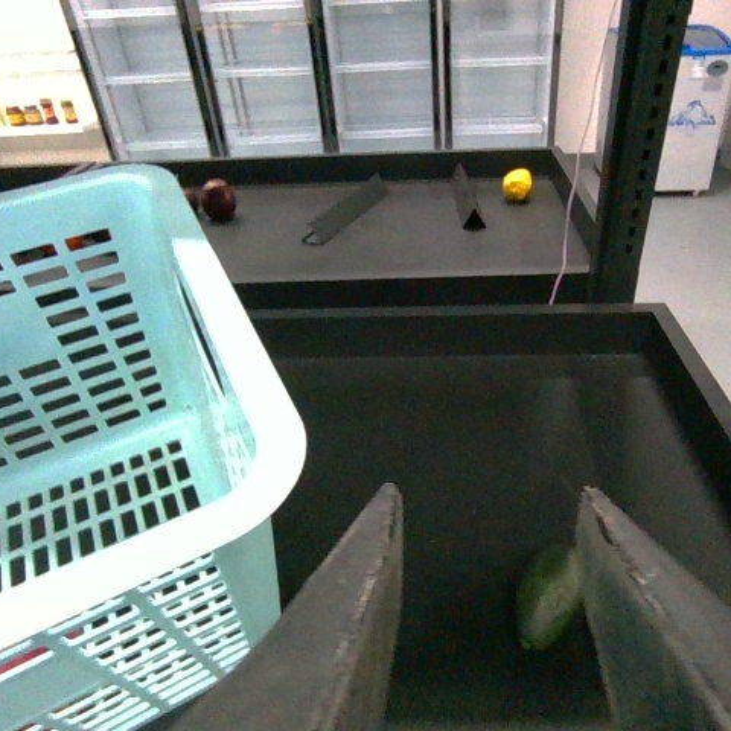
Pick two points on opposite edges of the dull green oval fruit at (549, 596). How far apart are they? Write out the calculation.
True size ≈ 8.2 cm
Edges: (549, 547), (549, 646)
Apparent size = 646 − 547 = 99 px
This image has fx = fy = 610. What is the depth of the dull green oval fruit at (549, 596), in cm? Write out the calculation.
Depth = focal length × true size ÷ apparent size = 610 × 8.2 ÷ 99 = 50.5 cm
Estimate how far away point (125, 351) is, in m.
0.40
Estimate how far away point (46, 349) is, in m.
0.38
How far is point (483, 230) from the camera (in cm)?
125.7
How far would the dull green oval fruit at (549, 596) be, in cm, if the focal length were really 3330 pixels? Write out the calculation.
Depth = focal length × true size ÷ apparent size = 3330 × 8.2 ÷ 99 = 275.8 cm
